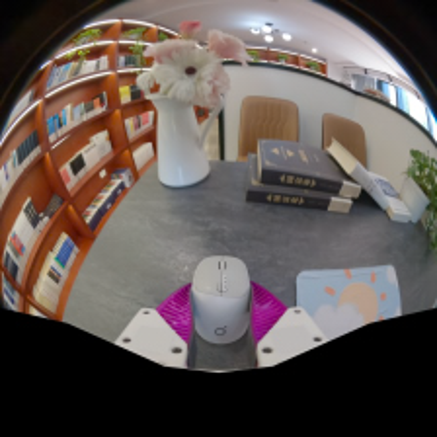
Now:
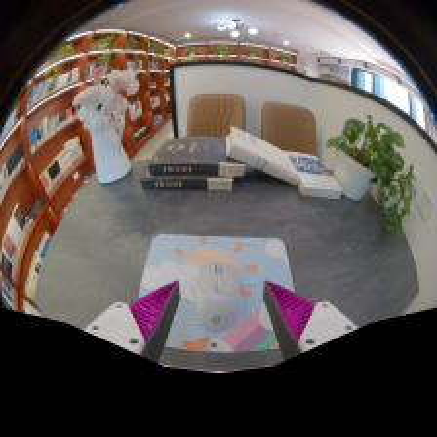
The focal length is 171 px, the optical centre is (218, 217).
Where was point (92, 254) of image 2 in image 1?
hidden
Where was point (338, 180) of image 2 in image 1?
[407, 205]
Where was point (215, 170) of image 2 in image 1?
[337, 189]
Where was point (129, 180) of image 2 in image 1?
[214, 186]
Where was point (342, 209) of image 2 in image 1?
[410, 233]
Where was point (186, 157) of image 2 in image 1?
[304, 167]
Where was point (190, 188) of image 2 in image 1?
[309, 206]
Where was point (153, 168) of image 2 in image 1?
[266, 175]
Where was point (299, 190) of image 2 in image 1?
[388, 214]
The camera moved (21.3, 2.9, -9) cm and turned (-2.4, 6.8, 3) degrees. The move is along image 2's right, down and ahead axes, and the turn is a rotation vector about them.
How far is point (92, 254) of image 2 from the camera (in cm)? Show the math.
Same point in image 1: hidden, so can't triangulate
Estimated depth: about 28.1 cm
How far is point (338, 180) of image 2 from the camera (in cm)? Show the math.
Same point in image 1: (407, 205)
Lens distortion: too large to triangulate
Estimated depth: about 41.9 cm
